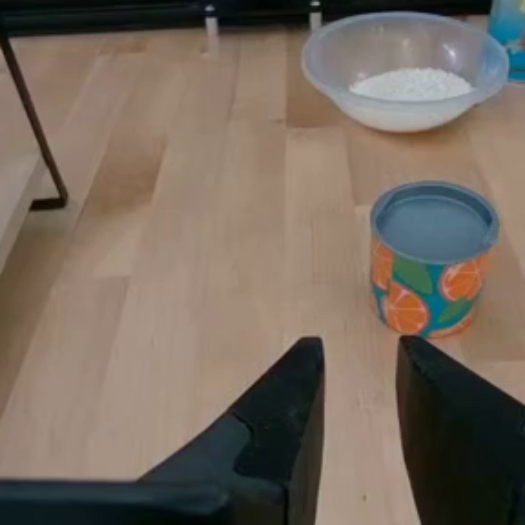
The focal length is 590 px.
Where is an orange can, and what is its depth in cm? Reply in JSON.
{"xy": [432, 259], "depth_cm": 29.0}
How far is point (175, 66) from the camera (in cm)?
55.6
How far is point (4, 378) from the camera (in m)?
0.308
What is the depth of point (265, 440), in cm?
6.7
